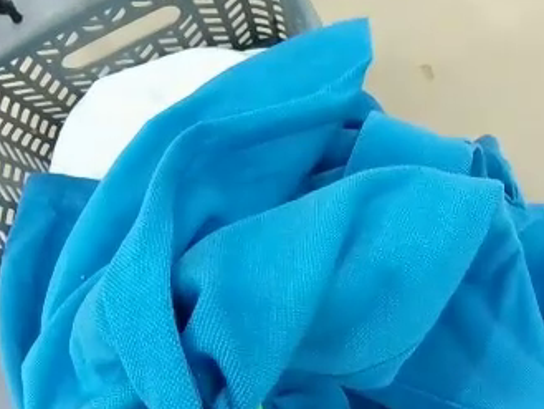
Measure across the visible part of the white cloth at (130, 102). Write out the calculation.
Real size ≈ 12.9 cm
Edges: (52, 168), (196, 48)
Size in the image = √((196 - 52)² + (168 - 48)²) = 187 px
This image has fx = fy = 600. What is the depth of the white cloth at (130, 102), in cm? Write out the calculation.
Depth = focal length × real size / size in the image = 600 × 12.9 / 187 = 41.4 cm
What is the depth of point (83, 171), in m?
0.389
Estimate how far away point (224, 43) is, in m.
0.417
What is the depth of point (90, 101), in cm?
39.8
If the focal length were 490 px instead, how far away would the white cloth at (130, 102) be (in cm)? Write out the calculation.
Depth = focal length × real size / size in the image = 490 × 12.9 / 187 = 33.8 cm
